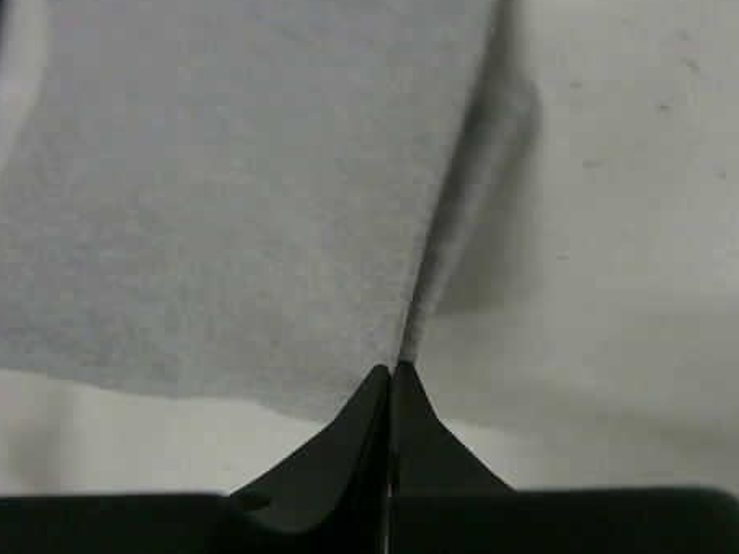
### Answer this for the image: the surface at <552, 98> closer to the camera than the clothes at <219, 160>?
yes

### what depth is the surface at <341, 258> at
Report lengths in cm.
24.9 centimetres

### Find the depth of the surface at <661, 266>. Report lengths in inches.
6.6 inches

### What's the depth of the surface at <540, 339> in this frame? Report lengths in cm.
19.4 centimetres

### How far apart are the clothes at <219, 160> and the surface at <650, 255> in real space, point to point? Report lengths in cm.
20.1 centimetres

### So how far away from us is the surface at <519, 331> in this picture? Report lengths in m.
0.199 metres

